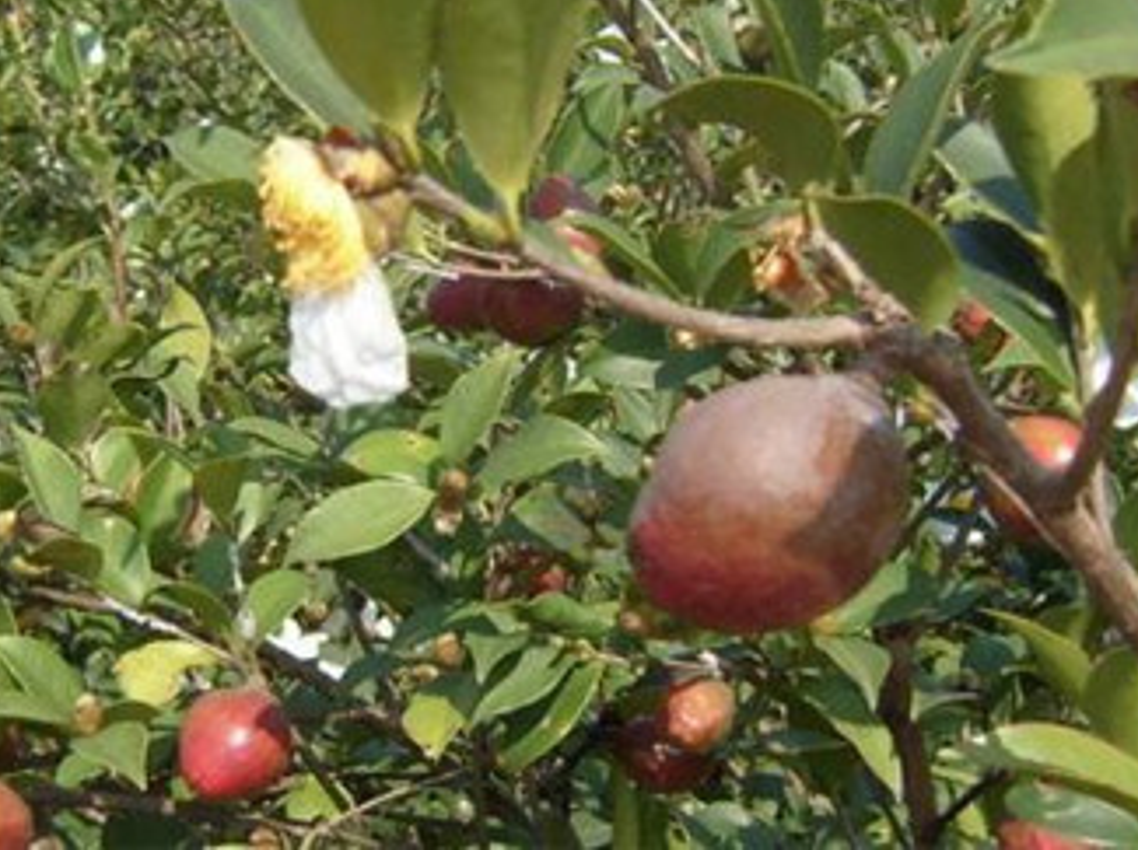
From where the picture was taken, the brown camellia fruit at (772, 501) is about 51.5 centimeters away.
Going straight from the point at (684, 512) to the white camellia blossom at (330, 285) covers 7.0 centimeters.
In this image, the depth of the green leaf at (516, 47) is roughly 50.2 centimeters.
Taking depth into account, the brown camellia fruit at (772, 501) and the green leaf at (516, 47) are 8.5 centimeters apart.
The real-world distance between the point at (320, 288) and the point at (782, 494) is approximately 8.3 centimeters.
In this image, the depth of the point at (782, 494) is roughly 51.5 centimeters.
